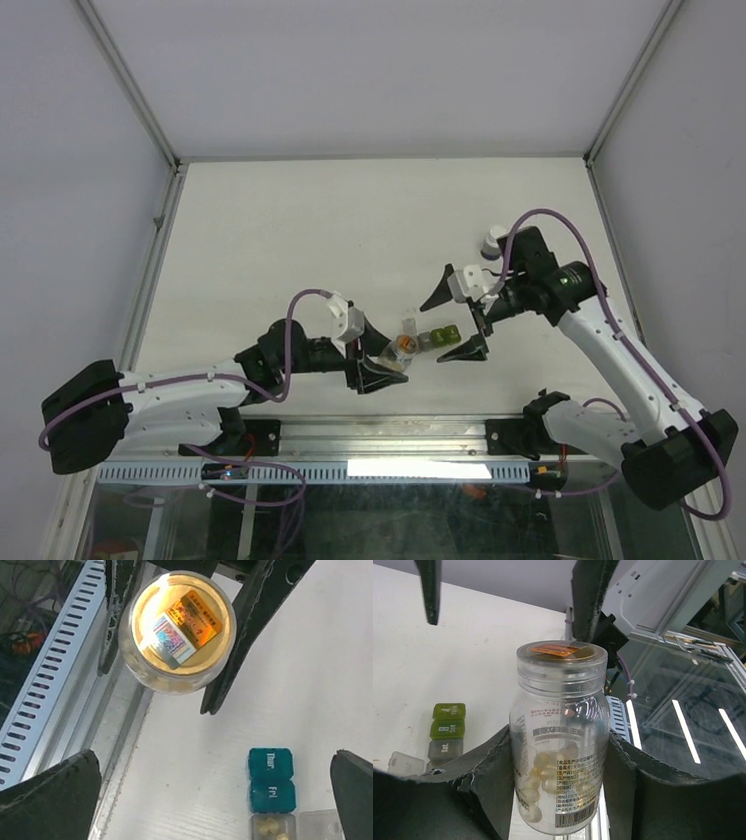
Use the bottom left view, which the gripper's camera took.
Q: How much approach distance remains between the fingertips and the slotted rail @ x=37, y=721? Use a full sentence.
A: Counting only the direction the gripper points, the slotted rail @ x=37, y=721 is ahead of the jaw tips by 154 mm.
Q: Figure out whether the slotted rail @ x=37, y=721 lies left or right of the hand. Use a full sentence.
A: To grasp the slotted rail @ x=37, y=721, the jaws have to slide left.
